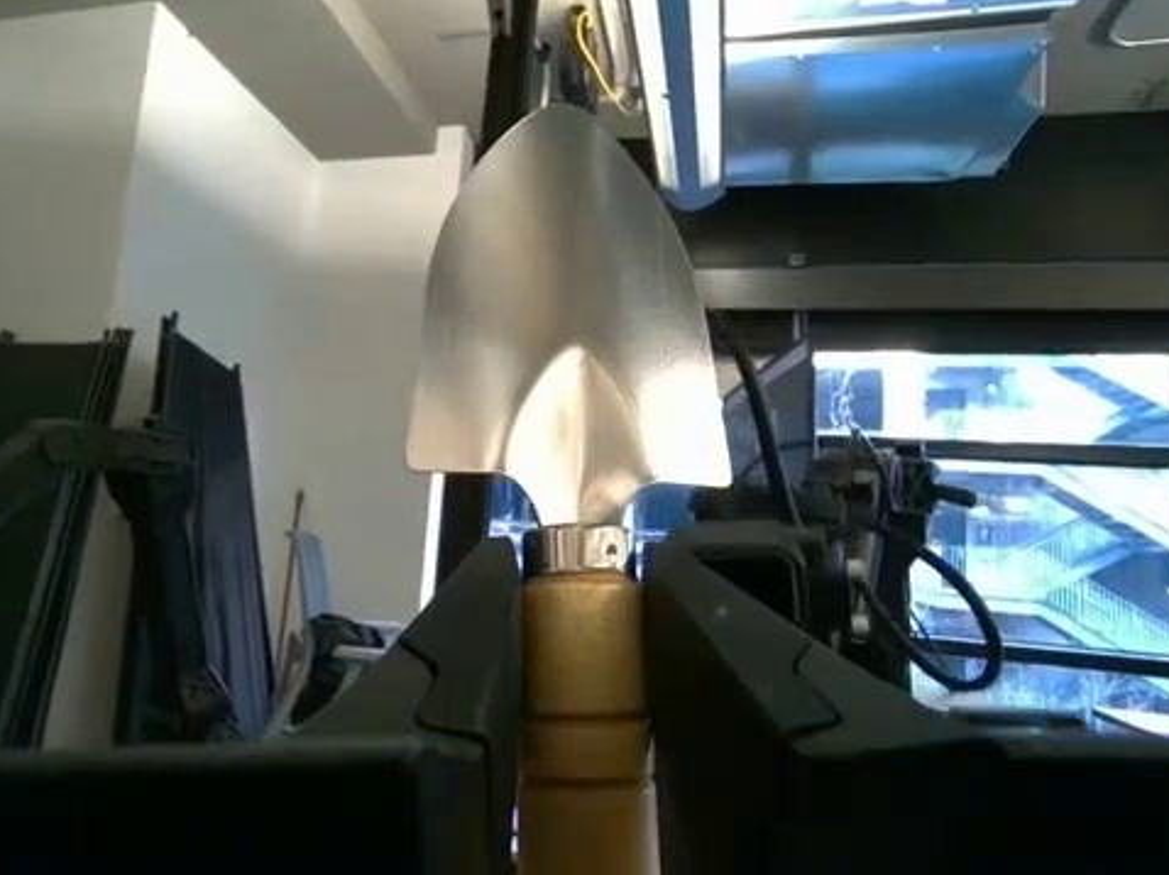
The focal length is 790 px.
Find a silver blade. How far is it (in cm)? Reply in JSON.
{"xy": [566, 399], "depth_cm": 10.3}
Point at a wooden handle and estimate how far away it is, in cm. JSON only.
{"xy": [588, 800], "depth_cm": 8.9}
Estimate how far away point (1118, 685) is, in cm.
296.6
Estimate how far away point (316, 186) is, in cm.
386.7
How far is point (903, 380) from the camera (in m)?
3.293
